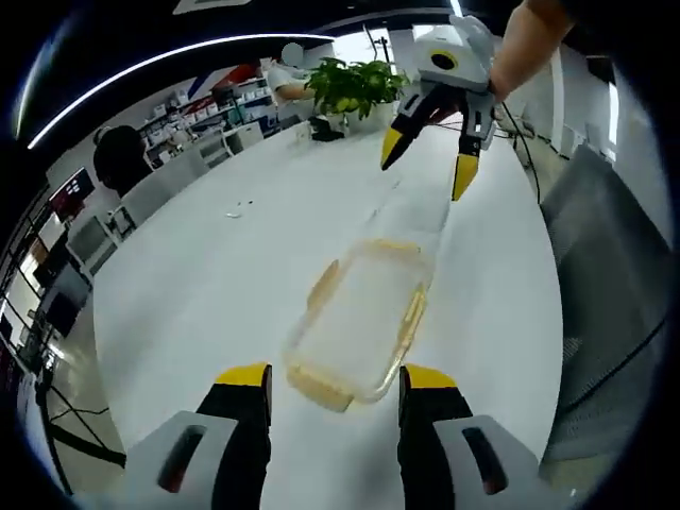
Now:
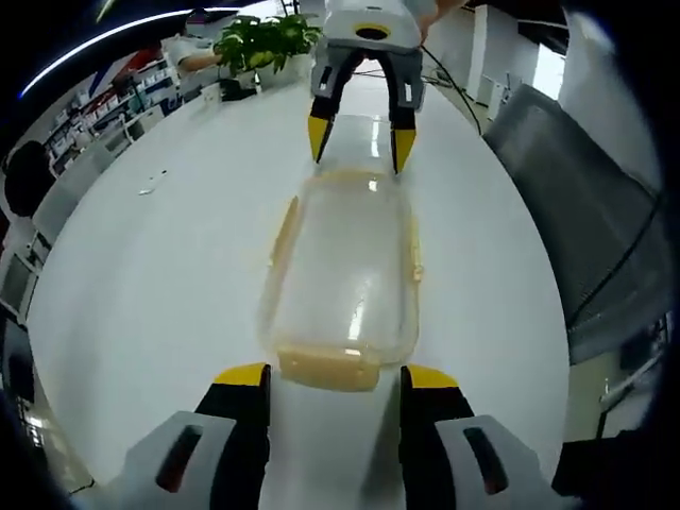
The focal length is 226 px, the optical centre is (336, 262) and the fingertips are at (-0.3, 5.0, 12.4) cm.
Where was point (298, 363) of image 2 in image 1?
[300, 378]
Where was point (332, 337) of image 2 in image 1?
[331, 367]
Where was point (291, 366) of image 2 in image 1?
[295, 378]
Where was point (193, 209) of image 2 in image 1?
[267, 243]
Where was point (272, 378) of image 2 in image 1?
[275, 381]
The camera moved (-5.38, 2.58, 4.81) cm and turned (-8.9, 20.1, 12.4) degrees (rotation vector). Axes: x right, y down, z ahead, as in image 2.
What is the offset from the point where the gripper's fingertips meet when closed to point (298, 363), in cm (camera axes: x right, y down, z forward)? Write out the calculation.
Same point in image 1: (300, 378)
Lens distortion: small
Corrected for the turn = (300, 378) rotated by (8.9, -20.1, -12.4) degrees = (241, 360)
Shift in x = 241 - 298 = -57 px
Pixels from centre = 241 - 336 = -95 px
Depth = (focal length × move right - pixels from centre × move ahead) / shift = (226 × (-5.38) - (-95) × 4.81) / (-57) = (-1215.88 - (-456.95)) / (-57) = -758.93 / (-57) = 13.3 cm
Right of the camera ≈ -2.5 cm
Down from the camera ≈ 6.5 cm
From the fingertips = (right, down, depth) - fingertips = (-2.5, 6.5, 13.3) - (-0.3, 5.0, 12.4) = (-2.2, 1.5, 0.9) cm
Between the fingers? maybe
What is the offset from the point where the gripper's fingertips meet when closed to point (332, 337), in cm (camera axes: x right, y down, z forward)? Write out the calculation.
Same point in image 1: (331, 367)
Lens distortion: small
Corrected for the turn = (331, 367) rotated by (8.9, -20.1, -12.4) degrees = (271, 338)
Shift in x = 271 - 332 = -61 px
Pixels from centre = 271 - 336 = -65 px
Depth = (focal length × move right - pixels from centre × move ahead) / shift = (226 × (-5.38) - (-65) × 4.81) / (-61) = (-1215.88 - (-312.65)) / (-61) = -903.23 / (-61) = 14.8 cm
Right of the camera ≈ -0.3 cm
Down from the camera ≈ 5.1 cm
From the fingertips = (right, down, depth) - fingertips = (-0.3, 5.1, 14.8) - (-0.3, 5.0, 12.4) = (0.0, 0.1, 2.4) cm
Between the fingers? no
